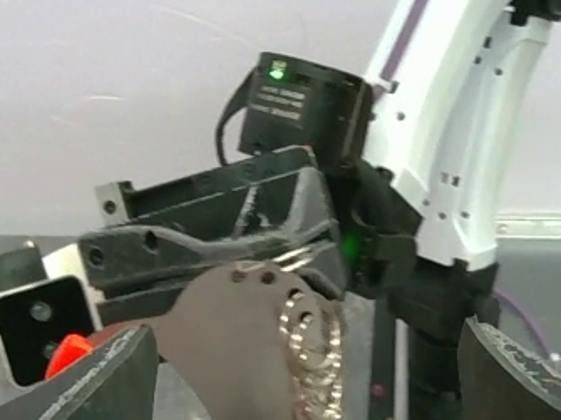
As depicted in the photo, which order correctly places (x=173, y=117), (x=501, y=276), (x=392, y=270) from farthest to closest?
1. (x=173, y=117)
2. (x=501, y=276)
3. (x=392, y=270)

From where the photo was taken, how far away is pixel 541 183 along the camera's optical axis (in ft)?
2.882

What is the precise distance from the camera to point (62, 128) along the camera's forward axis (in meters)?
0.934

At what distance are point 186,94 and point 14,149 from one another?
0.251m

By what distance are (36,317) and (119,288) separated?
47 mm

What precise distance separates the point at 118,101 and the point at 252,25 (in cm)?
19.6

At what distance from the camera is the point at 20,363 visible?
304 mm

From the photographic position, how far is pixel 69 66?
2.927ft

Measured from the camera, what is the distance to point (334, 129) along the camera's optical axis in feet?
1.195

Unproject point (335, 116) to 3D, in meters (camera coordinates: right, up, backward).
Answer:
(0.028, 0.046, -0.363)

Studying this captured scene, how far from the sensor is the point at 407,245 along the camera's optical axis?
16.81 inches

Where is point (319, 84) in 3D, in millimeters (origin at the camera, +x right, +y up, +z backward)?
(19, 61, -357)

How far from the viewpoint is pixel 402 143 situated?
16.91 inches

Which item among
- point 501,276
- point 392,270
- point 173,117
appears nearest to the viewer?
point 392,270

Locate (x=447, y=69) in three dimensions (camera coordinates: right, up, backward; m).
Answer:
(0.103, 0.086, -0.443)

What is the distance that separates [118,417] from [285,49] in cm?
76.0

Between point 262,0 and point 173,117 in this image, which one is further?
point 173,117

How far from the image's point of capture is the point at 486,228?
562mm

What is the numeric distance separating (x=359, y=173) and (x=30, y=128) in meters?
0.652

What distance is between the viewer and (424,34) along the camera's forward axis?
0.444 m

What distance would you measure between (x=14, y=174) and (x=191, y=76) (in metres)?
0.291

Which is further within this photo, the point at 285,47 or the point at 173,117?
the point at 173,117
